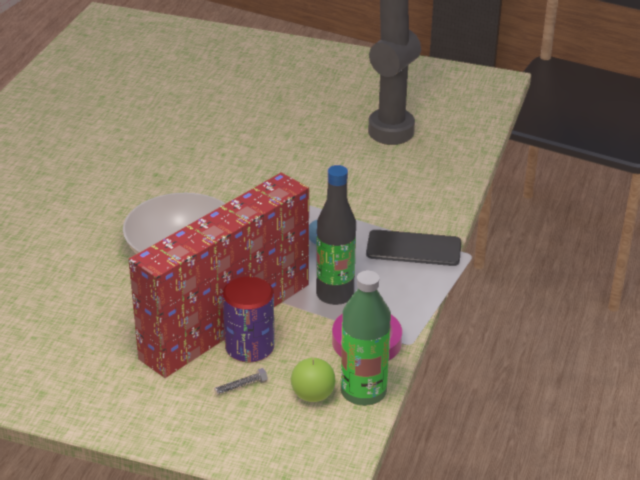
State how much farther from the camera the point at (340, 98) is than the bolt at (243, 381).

0.66 m

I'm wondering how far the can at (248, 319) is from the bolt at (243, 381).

0.09 m

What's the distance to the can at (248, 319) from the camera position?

1.88 m

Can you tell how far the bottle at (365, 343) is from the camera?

1.79 m

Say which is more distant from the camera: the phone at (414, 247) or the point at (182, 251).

the phone at (414, 247)

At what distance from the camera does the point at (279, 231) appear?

1.95 m

